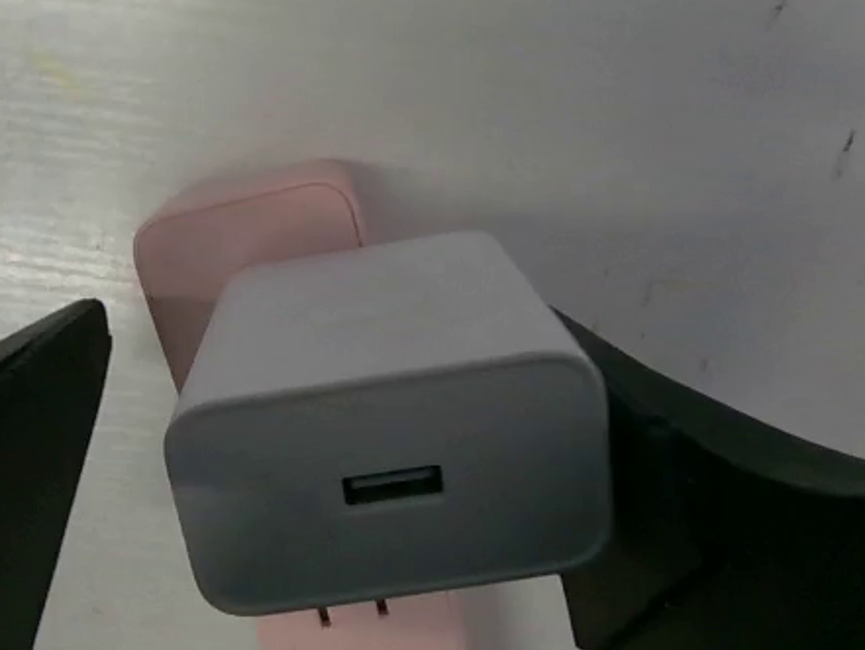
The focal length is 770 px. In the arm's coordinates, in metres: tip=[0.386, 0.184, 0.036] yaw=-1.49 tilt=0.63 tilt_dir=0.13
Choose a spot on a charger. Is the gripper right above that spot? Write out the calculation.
Charger: pixel (387, 431)
Where the gripper would land: (307, 321)
Error right in the image ≈ 0.015 m
Error up in the image ≈ 0.009 m (measured parallel to the ground, though from here the point appears below the landing spot)
Image right, in the arm's axes = (cos(yaw), sin(yaw)) = (cos(-1.49), sin(-1.49)) = (0.081, -0.997)
Image up, in the arm's axes = (-sin(yaw), cos(yaw)) = (0.997, 0.081)
Move = error right * image right + error up * image up = 0.015 * (0.081, -0.997) + 0.009 * (0.997, 0.081) = (0.010, -0.014) m
Target = tip + move = (0.386, 0.184) + (0.010, -0.014) = (0.396, 0.170) m
Distance to move = sqrt(0.010^2 + (-0.014)^2) = 0.017 m
Lined up (within 0.02 m)? 0.017 < 0.02, so yes
